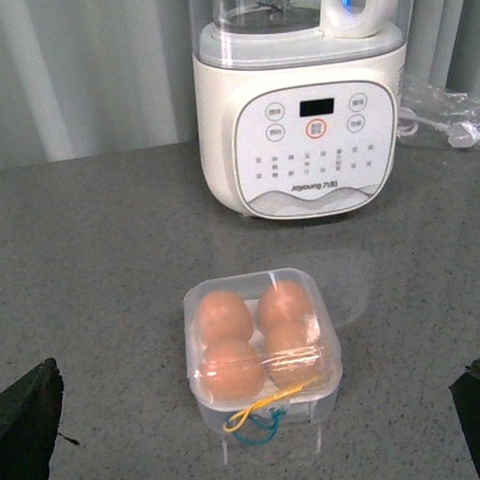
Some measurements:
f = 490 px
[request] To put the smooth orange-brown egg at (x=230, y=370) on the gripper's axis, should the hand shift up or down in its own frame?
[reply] Move down.
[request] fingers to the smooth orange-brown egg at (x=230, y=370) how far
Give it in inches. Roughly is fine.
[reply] Something like 8 inches.
